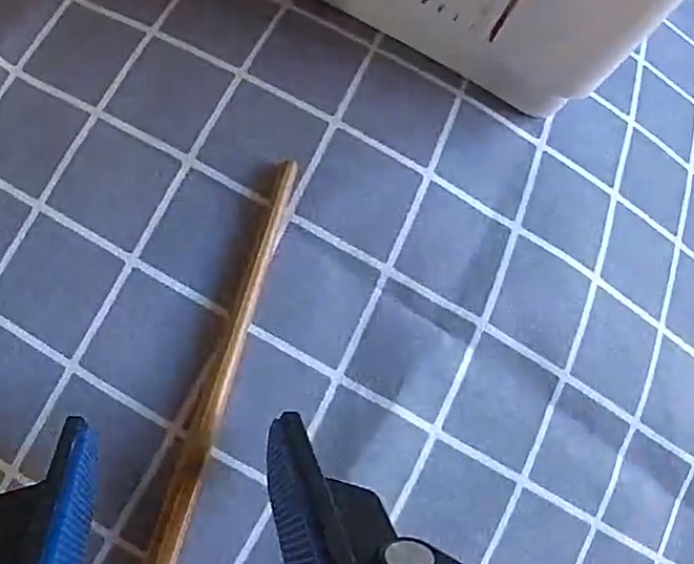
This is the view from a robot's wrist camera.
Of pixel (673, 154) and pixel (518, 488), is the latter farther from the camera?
no

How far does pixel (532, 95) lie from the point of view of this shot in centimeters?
about 16.1 cm

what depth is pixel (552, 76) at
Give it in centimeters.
about 15.0 cm

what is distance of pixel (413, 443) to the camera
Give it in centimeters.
about 14.3 cm

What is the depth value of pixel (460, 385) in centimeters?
about 14.9 cm

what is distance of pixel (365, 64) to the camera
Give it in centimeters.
about 16.5 cm

